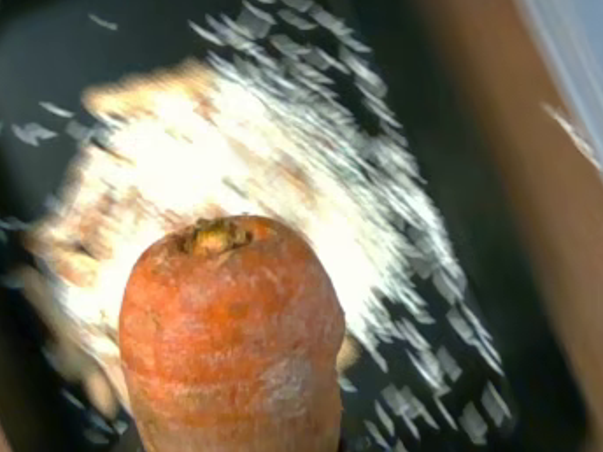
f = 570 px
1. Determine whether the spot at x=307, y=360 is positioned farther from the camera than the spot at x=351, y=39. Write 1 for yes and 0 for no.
0
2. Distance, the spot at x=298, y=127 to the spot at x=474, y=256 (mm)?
88 mm
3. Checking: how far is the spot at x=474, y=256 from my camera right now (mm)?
235 mm
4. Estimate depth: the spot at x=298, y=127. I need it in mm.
234 mm
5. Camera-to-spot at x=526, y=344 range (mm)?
225 mm
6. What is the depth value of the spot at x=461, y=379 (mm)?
242 mm
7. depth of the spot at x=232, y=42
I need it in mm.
233 mm
